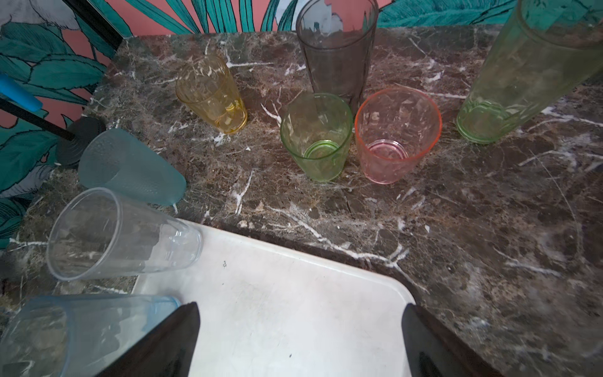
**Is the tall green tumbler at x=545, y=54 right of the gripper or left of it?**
right

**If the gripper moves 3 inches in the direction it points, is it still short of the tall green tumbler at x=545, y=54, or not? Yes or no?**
yes

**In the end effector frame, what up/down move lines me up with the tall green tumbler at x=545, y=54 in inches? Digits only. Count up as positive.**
4.1

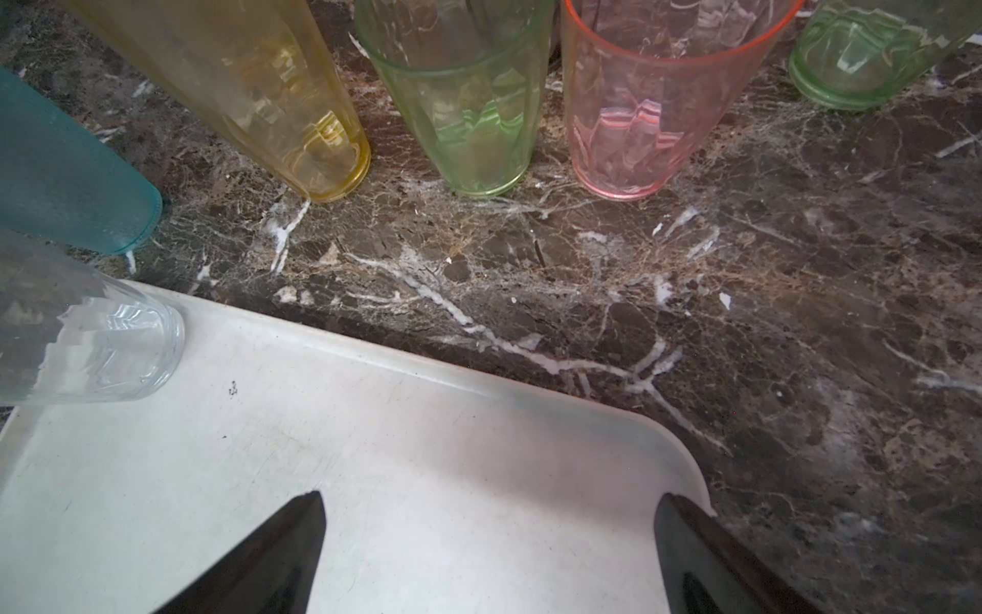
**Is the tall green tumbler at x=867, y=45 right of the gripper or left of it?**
right

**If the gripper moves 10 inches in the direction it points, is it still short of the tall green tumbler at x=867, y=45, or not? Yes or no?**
no

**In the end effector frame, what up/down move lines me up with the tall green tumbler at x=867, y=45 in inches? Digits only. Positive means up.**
4.9

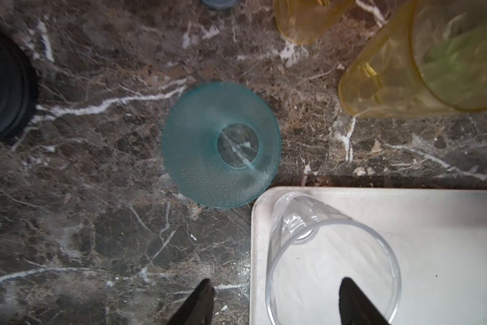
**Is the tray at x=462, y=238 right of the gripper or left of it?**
right

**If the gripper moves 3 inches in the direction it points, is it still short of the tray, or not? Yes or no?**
yes

